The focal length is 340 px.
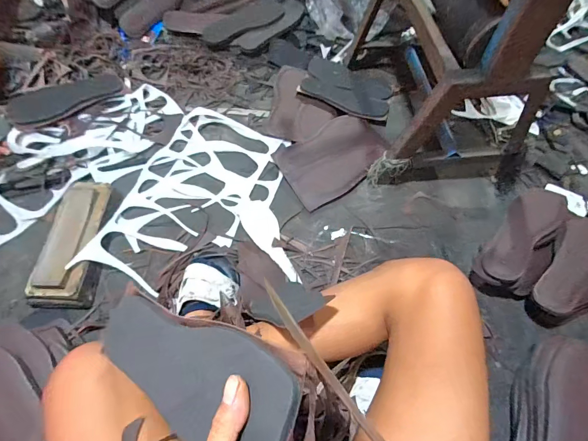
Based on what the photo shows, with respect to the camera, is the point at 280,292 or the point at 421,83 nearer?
the point at 280,292

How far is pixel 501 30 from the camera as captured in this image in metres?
0.51

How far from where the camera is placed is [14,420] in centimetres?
48.5

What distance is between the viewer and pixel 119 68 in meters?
0.93

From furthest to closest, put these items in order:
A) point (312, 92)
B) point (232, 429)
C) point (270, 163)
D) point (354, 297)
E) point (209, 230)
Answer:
point (312, 92)
point (270, 163)
point (209, 230)
point (354, 297)
point (232, 429)

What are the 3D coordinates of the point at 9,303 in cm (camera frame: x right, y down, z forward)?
(-51.3, 15.0, 64.6)

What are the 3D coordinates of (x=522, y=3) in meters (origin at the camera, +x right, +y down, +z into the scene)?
(0.322, -0.305, 0.469)

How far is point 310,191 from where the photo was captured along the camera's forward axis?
77.4 cm

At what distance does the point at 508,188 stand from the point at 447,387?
0.60m

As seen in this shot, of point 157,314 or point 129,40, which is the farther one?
point 129,40

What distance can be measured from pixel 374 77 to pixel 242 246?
0.63 m

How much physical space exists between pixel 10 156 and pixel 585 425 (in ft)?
3.83

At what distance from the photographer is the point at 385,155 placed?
74.0 cm

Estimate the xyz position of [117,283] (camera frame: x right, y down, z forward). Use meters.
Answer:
(-0.335, 0.121, 0.670)

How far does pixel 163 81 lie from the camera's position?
933mm

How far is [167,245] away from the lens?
2.292ft

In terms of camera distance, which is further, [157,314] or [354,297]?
[354,297]

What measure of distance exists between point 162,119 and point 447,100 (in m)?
0.66

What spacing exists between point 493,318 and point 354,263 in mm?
302

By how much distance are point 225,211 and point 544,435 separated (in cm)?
66.0

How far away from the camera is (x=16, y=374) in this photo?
507 millimetres

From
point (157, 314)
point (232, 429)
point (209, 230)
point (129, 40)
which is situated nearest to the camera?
point (232, 429)

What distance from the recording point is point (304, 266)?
0.68 meters
